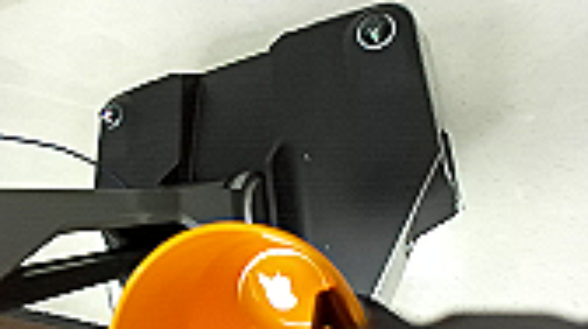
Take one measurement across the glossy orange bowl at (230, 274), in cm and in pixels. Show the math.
Real span: about 8.8 cm
Opposite edges: (131, 274), (341, 274)
Span in pixels = 341 - 131 = 210 px
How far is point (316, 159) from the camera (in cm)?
44.9
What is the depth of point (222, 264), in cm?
15.9
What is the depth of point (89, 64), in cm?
98.2
